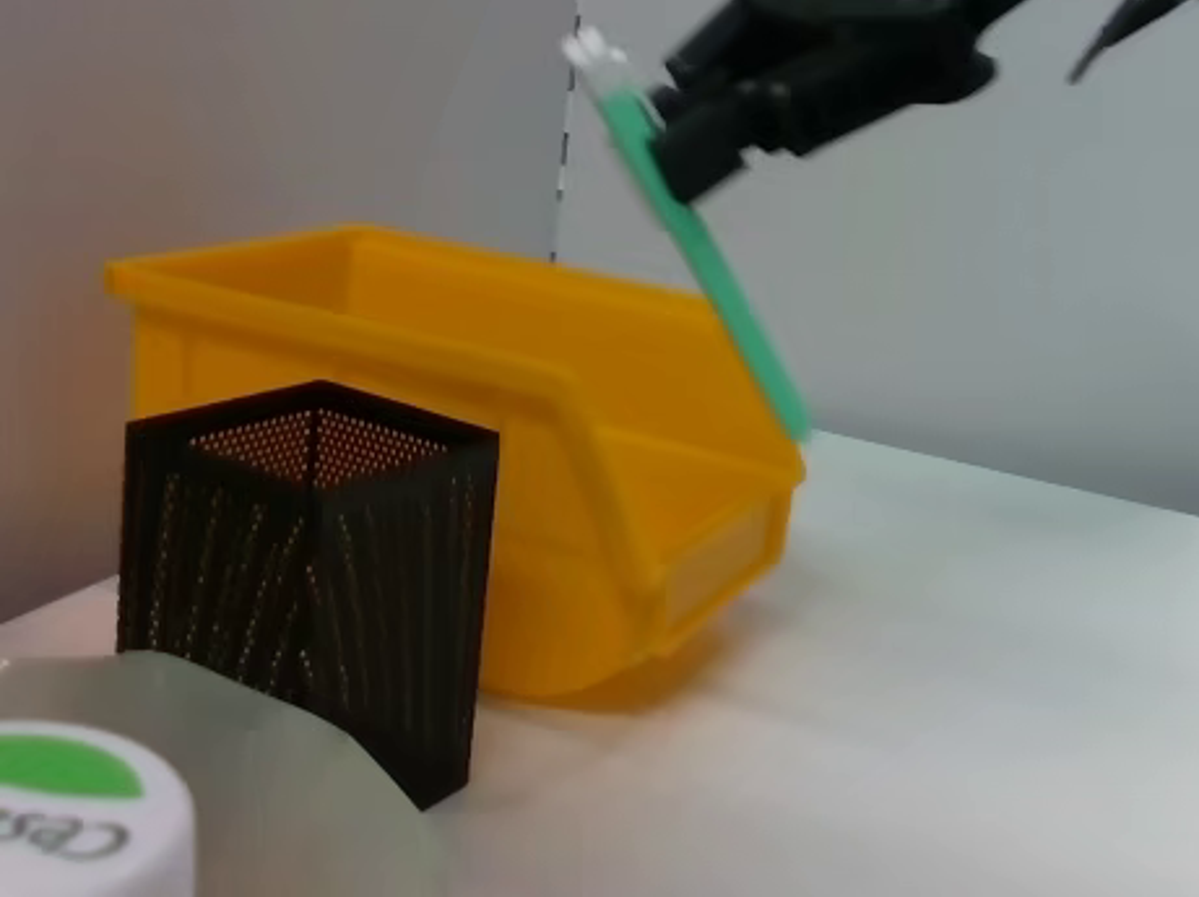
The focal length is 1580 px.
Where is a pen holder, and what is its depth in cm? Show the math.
Location: (308, 521)
Edges: (123, 571), (483, 605)
Apparent span = √((483 − 123)² + (605 − 571)²) = 362 px
Physical span ≈ 9.5 cm
Depth = focal length × physical span ÷ apparent span = 1580 × 9.5 ÷ 362 = 41.5 cm
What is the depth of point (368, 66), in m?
0.729
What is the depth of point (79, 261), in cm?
58.9
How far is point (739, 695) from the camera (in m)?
0.556
